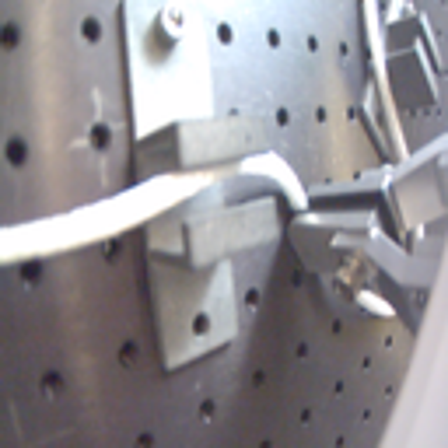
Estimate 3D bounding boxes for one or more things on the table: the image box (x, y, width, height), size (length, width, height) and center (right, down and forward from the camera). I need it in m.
1. gray metal bracket: [136, 116, 134, 62], [0.029, 0.009, 0.028], [-0.008, -0.016, 0.105] m
2. gray metal bracket: [147, 189, 133, 182], [0.039, 0.030, 0.028], [-0.004, 0.014, 0.108] m

